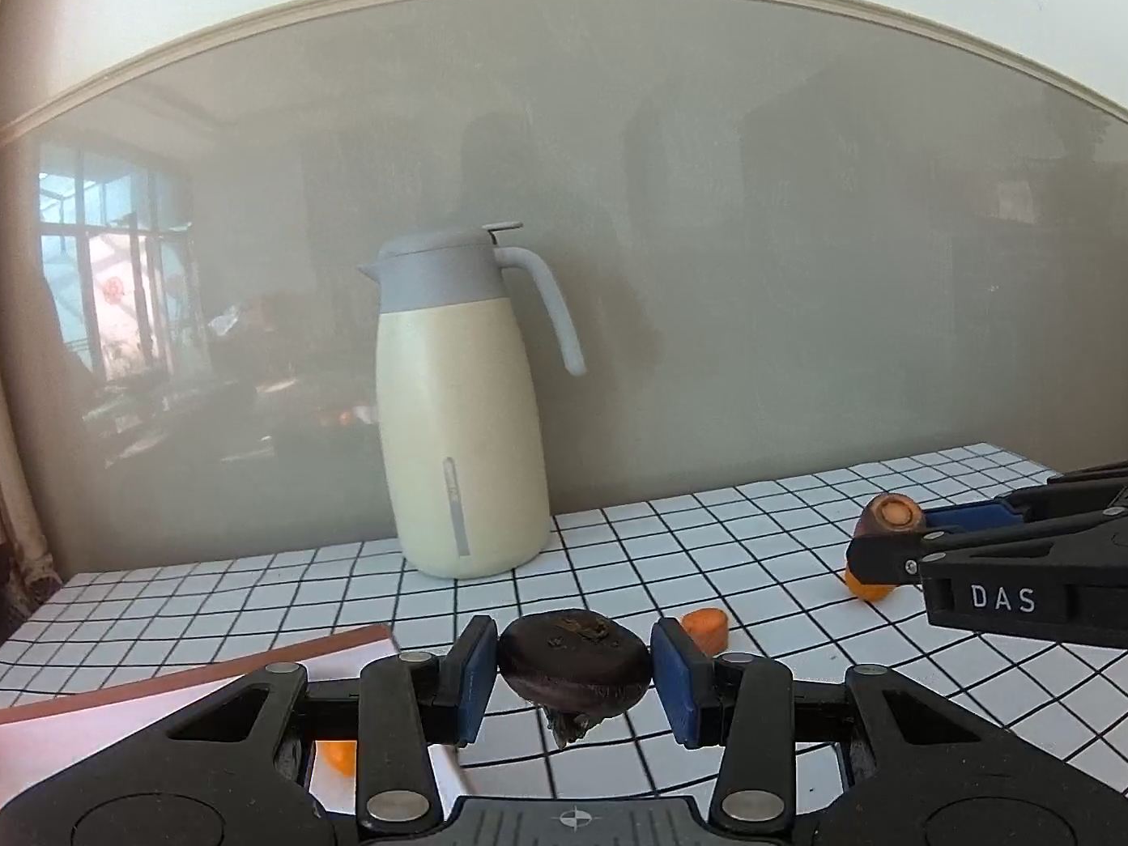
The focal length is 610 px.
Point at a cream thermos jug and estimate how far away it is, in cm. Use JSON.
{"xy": [460, 420], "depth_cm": 43.9}
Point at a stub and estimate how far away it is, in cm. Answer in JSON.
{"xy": [891, 512], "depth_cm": 21.2}
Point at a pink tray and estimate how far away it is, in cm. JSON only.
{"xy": [171, 683], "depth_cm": 28.1}
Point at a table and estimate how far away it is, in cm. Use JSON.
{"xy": [793, 601], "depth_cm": 40.2}
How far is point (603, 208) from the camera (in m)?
0.539
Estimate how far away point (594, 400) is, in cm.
59.2
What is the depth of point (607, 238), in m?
0.548
